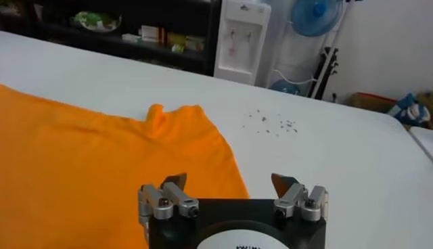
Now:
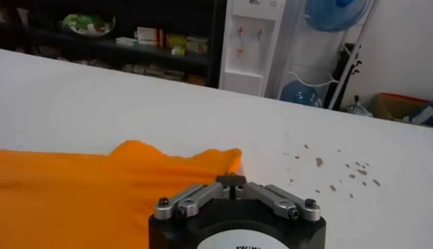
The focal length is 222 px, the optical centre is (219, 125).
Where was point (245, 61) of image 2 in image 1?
[237, 59]
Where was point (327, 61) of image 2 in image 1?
[310, 62]
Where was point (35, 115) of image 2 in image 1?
[87, 84]
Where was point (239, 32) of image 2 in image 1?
[231, 34]
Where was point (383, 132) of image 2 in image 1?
[312, 106]
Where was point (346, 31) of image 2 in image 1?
[326, 36]
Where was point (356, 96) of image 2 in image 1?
[333, 94]
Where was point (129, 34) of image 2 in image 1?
[134, 32]
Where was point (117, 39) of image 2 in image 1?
[123, 35]
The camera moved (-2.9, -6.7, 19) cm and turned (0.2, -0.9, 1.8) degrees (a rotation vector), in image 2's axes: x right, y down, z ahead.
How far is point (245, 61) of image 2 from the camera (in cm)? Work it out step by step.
Match in image 1: (237, 59)
Lens distortion: small
With the camera's turn undone = (237, 59) rotated by (-0.2, 0.9, -1.8) degrees = (238, 59)
Disparity in x = 238 - 245 = -7 px, too small to triangulate
Estimated depth ~ 134.5 cm
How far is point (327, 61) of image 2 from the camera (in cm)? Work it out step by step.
Match in image 1: (310, 62)
Lens distortion: small
With the camera's turn undone = (310, 62) rotated by (-0.2, 0.9, -1.8) degrees = (312, 60)
Disparity in x = 312 - 327 = -15 px
Pixels from centre = 312 - 219 = 93 px
Depth = (focal length * move right - pixels from centre * move ahead) / disparity = (222 * (-2.9) - 93 * 19) / (-15) = (-643.8 - 1767) / (-15) = -2410.8 / (-15) = 160.7 cm
